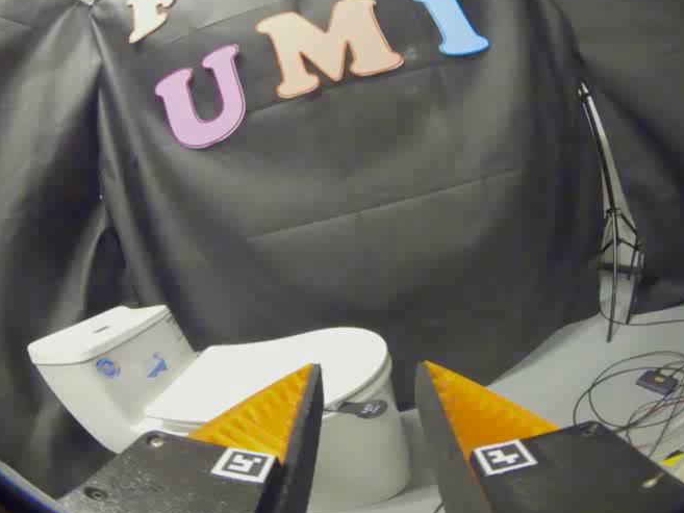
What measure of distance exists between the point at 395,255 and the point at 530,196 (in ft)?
1.358

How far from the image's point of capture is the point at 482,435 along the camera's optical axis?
8.1cm

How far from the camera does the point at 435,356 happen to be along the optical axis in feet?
2.849

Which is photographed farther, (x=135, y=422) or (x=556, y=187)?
(x=556, y=187)

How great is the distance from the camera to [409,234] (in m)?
0.802

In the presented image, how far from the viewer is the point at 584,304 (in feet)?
2.935

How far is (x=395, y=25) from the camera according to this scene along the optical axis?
0.710 meters

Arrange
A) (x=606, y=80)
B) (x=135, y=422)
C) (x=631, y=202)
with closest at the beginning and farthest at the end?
(x=135, y=422) → (x=606, y=80) → (x=631, y=202)

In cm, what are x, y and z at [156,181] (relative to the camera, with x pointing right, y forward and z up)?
(-53.9, 83.5, 22.6)

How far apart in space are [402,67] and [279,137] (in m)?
0.393

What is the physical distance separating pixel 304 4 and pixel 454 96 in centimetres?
56.7

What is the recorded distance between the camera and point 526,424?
0.082m

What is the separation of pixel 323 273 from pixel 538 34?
1.028 metres

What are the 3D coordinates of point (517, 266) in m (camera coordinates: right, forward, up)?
(0.471, 0.821, -0.044)

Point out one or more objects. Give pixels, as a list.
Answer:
- white ceramic toilet (343, 450)

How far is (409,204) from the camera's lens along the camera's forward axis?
0.791 meters

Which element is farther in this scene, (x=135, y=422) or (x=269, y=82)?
(x=269, y=82)

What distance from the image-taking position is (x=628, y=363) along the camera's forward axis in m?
0.559
